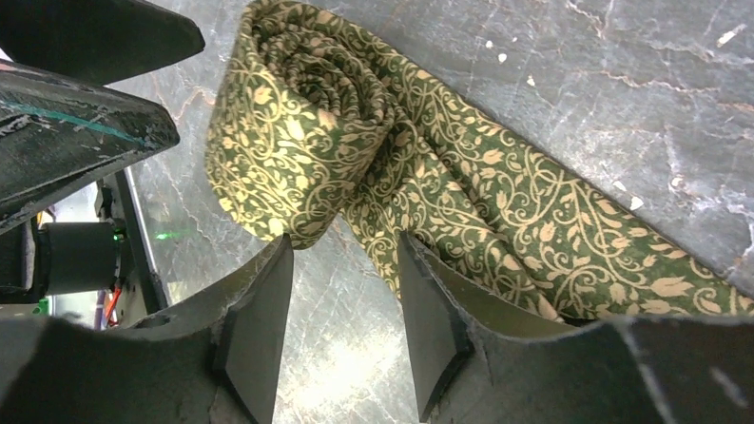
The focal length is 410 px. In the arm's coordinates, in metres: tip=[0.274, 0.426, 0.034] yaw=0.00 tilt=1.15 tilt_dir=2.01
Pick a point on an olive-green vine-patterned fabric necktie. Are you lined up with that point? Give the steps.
Olive-green vine-patterned fabric necktie: pixel (343, 134)
Going straight down, the gripper lands at: (374, 242)
Error right in the picture ≈ 0.018 m (measured in the arm's xy plane; from this camera angle, the point appears left of the landing spot)
Error up in the picture ≈ 0.034 m
Picture right, in the arm's axes = (cos(yaw), sin(yaw)) = (cos(0.00), sin(0.00)) = (1.000, 0.000)
Picture up, in the arm's axes = (-sin(yaw), cos(yaw)) = (0.000, 1.000)
Move = error right × picture right + error up × picture up = 0.018 × (1.000, 0.000) + 0.034 × (0.000, 1.000) = (0.018, 0.034) m
Goal = tip + move = (0.274, 0.426) + (0.018, 0.034) = (0.292, 0.460) m
Distance to move = √(0.018² + 0.034²) = 0.038 m
Lined up (within 0.02 m)? 0.038 ≥ 0.02, so no
